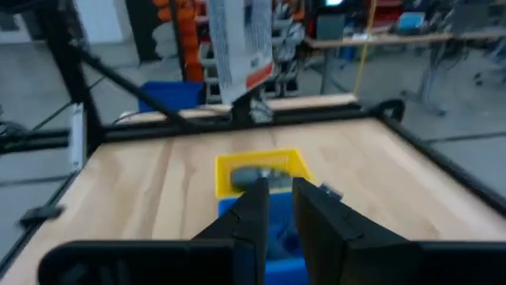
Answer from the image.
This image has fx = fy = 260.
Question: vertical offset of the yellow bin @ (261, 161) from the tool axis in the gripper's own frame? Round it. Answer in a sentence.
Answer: Move 14 cm down.

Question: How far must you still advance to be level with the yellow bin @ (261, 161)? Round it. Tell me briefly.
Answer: Roughly 33 cm.

